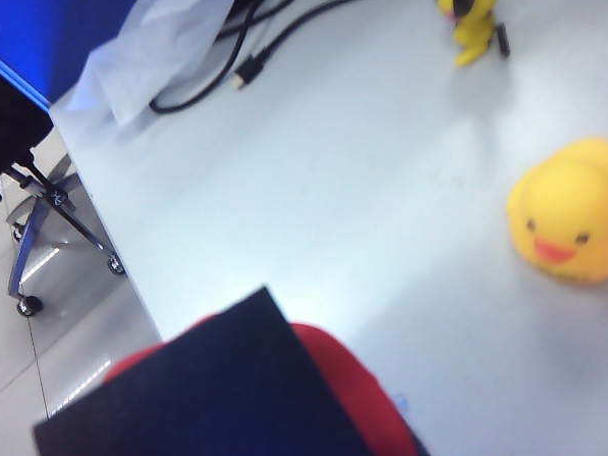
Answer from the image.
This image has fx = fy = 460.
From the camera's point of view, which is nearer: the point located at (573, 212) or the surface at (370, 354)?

the point located at (573, 212)

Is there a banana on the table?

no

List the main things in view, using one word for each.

duck, cable, table, chair, bag, floor

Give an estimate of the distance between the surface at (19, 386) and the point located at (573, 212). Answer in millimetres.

roughly 1542mm

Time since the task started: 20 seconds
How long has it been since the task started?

20 seconds

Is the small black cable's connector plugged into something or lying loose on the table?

lying loose

